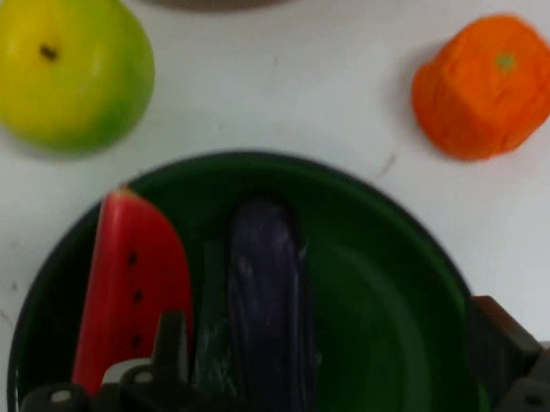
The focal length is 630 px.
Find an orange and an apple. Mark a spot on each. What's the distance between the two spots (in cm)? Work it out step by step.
Orange: at (481, 82), depth ≈ 26.7 cm
Apple: at (63, 69), depth ≈ 28.2 cm
Difference in the image plane ≈ 17.9 cm
Depth difference = 28.2 - 26.7 = 1.5 cm
Total distance = sqrt(difference in the image plane^2 + depth difference^2) = sqrt(17.9^2 + 1.5^2) = 18.0 cm
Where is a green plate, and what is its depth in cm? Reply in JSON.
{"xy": [388, 197], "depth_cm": 28.7}
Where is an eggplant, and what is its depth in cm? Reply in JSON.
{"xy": [267, 293], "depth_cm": 28.0}
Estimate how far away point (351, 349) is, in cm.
30.5
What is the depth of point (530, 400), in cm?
11.3
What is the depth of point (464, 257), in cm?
30.6
